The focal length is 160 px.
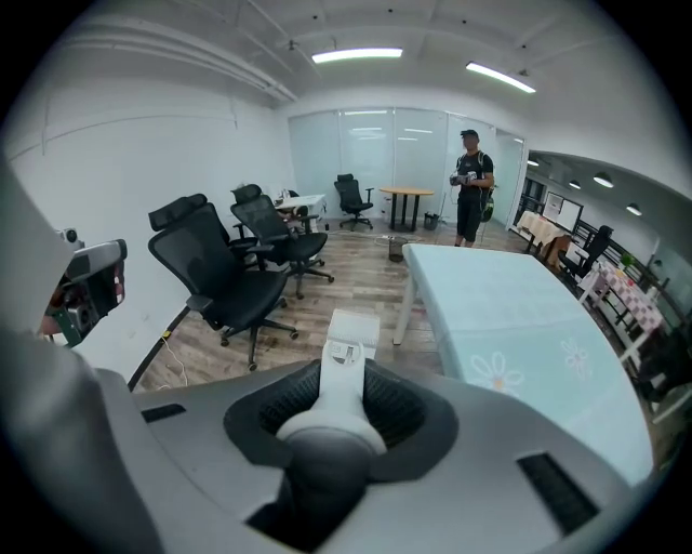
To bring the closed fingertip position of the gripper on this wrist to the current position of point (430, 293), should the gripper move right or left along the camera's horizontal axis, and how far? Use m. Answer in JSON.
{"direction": "right", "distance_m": 0.275}

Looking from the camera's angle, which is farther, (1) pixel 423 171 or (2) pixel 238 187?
(1) pixel 423 171

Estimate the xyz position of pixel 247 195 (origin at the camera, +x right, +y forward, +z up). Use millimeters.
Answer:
(-954, 1347, 835)

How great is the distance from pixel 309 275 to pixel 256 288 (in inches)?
34.37

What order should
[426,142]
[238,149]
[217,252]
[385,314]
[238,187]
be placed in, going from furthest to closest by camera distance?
[426,142]
[238,149]
[238,187]
[385,314]
[217,252]

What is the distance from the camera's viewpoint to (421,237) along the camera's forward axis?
2.64m

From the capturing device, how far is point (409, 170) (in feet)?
9.33

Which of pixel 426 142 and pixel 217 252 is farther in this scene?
pixel 426 142

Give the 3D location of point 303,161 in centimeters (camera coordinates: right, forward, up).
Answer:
(-89.7, 301.1, 257.2)

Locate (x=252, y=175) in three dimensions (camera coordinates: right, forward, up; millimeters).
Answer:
(-1510, 2187, 1717)

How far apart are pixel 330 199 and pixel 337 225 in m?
0.77

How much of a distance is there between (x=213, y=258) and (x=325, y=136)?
328.4 cm

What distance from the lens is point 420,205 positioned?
320.2cm

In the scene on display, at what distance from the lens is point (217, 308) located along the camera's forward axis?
33.44 inches

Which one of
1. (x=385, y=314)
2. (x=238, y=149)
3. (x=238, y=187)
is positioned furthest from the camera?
(x=238, y=149)

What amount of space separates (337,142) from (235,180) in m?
2.13

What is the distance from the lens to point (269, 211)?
1552mm

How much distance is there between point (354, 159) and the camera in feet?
9.44

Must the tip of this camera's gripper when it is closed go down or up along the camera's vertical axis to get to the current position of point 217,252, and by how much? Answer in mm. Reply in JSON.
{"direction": "up", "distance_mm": 256}

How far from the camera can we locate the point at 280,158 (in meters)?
2.71

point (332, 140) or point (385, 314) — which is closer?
point (385, 314)

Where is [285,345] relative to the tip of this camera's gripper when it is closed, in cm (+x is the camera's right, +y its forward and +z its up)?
(-44.2, 105.1, -44.4)

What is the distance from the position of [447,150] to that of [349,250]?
2965 mm

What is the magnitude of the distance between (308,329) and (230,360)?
67.2 centimetres

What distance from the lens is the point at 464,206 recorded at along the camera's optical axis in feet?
5.43

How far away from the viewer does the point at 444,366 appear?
1.121 ft

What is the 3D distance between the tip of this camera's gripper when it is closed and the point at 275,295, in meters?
0.99
